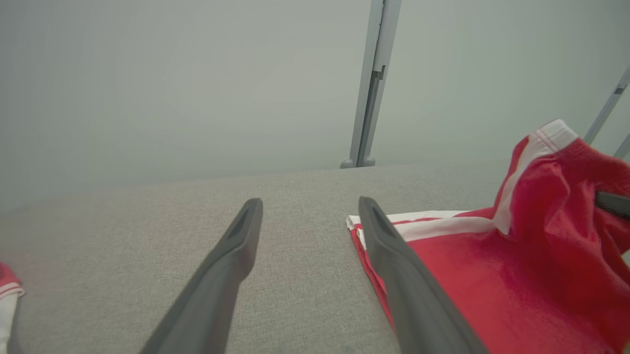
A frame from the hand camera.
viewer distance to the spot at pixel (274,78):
22.4 inches
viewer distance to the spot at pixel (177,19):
18.1 inches
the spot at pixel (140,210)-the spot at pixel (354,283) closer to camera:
The spot at pixel (354,283)
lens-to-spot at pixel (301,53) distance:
21.9 inches
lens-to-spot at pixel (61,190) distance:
21.8 inches
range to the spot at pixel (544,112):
32.5 inches
